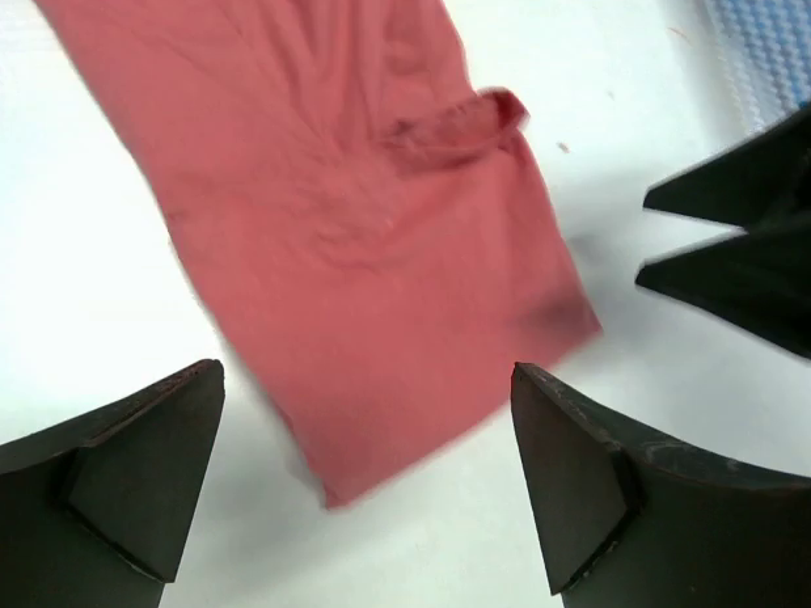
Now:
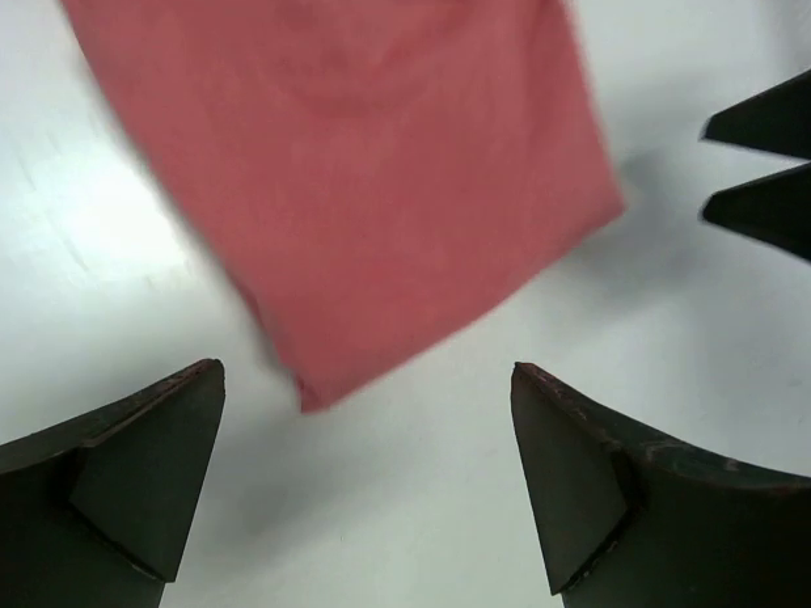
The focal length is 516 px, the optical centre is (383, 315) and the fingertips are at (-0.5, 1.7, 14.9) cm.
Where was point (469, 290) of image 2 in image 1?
[466, 403]
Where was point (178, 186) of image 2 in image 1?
[235, 334]
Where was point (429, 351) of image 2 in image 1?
[434, 458]
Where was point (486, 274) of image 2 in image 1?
[480, 390]
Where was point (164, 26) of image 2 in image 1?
[229, 221]
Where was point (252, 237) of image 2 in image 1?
[290, 372]
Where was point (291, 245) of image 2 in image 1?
[320, 376]
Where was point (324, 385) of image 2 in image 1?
[345, 488]
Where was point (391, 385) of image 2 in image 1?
[402, 489]
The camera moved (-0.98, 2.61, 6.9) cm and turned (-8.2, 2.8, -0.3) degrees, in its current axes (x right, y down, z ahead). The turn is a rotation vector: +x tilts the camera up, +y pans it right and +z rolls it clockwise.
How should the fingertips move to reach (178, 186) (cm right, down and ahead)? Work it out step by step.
In image 1: (235, 334)
Lens distortion: small
Corrected for the turn = (235, 334) rotated by (8.2, -2.8, 0.3) degrees = (207, 259)
Disparity in y = 259 - 186 = 73 px
Pixels from centre = 259 - 315 = -56 px
Depth = (focal length * move down - pixels from centre * move ahead) / disparity = (516 * 2.61 - (-56) * 6.9) / 73 = (1346.76 - (-386.4)) / 73 = 1733.16 / 73 = 23.7 cm
Right of the camera = (x - centre x) * depth / focal length = (178 - 383) * 23.7 / 516 = -9.4 cm
Down from the camera = (y - centre y) * depth / focal length = (186 - 315) * 23.7 / 516 = -5.9 cm
Offset = (right, down, depth) - fingertips = (-9.4, -5.9, 23.7) - (-0.5, 1.7, 14.9) = (-8.9, -7.6, 8.8) cm
Would closing now pinch that exact spot? no
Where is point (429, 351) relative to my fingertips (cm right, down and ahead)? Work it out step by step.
In image 1: (434, 458)
Lens distortion: small
Corrected for the turn = (434, 458) rotated by (8.2, -2.8, 0.3) degrees = (407, 381)
Disparity in y = 381 - 351 = 30 px
Pixels from centre = 381 - 315 = 66 px
Depth = (focal length * move down - pixels from centre * move ahead) / disparity = (516 * 2.61 - 66 * 6.9) / 30 = (1346.76 - 455.4) / 30 = 891.36 / 30 = 29.7 cm
Right of the camera = (x - centre x) * depth / focal length = (429 - 383) * 29.7 / 516 = 2.6 cm
Down from the camera = (y - centre y) * depth / focal length = (351 - 315) * 29.7 / 516 = 2.1 cm
Offset = (right, down, depth) - fingertips = (2.6, 2.1, 29.7) - (-0.5, 1.7, 14.9) = (3.1, 0.4, 14.8) cm
Would closing now pinch that exact spot? no
